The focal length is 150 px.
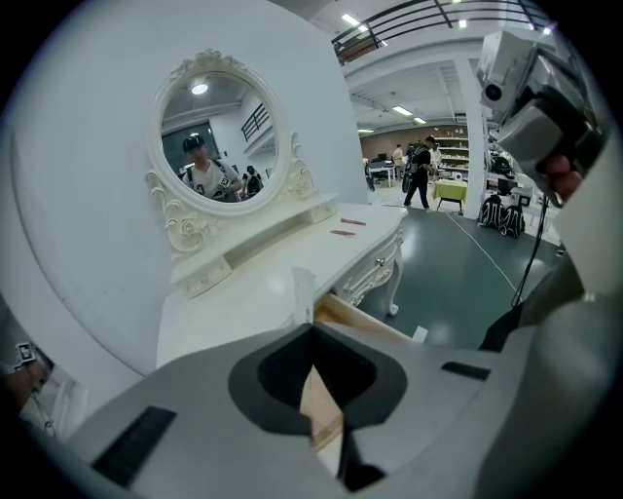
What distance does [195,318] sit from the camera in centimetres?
32.1

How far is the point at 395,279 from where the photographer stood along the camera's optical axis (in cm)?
75.4

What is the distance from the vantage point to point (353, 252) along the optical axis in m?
0.398

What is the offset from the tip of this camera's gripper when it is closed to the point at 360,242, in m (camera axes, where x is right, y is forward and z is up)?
(0.149, 0.324, 0.082)

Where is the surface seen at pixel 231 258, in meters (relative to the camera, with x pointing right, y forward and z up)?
(-0.302, 0.530, -0.029)

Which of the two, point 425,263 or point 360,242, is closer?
point 360,242

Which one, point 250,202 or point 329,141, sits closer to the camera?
point 250,202

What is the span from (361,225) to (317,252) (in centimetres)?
21.4

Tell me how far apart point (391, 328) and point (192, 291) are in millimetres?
552

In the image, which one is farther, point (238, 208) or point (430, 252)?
point (430, 252)

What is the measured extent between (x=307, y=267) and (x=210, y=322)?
0.286 meters

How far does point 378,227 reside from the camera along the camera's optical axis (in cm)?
48.2

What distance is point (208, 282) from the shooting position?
40.9cm

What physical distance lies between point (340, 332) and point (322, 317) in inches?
13.46

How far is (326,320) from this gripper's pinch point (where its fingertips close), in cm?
31.8

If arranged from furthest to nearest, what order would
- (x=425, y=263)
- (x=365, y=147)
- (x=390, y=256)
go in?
(x=365, y=147), (x=425, y=263), (x=390, y=256)

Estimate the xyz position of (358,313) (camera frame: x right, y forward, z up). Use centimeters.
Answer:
(11.0, 30.4, -13.8)

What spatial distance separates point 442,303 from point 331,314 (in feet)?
3.618

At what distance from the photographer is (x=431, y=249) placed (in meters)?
1.389

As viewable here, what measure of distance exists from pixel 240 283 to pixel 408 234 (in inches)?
81.91

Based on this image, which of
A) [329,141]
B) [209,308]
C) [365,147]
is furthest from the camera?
[365,147]

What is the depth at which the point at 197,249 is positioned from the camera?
45.8cm

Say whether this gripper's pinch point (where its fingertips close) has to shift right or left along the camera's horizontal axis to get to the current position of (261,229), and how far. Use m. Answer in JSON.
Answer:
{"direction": "left", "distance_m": 0.175}

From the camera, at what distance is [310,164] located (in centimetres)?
68.3

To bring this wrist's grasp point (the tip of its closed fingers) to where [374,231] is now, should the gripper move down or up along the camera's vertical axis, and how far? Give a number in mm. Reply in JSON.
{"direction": "up", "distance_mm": 120}

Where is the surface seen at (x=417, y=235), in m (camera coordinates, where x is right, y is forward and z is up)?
(1.434, 1.692, 0.213)

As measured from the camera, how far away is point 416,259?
4.408 feet
